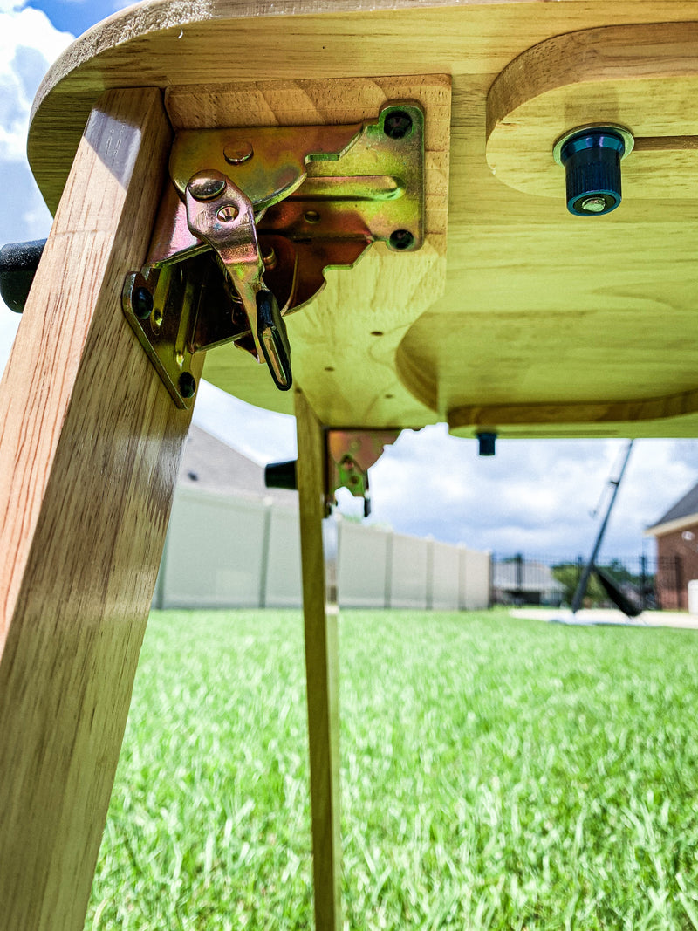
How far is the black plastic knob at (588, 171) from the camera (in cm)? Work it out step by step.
Endpoints: (592, 128), (592, 215)
Real span ≈ 4.7 cm
Span in the image = 215 − 128 = 87 px
Focal length ≈ 670 px
Depth = focal length × real span / span in the image = 670 × 4.7 / 87 = 36.2 cm
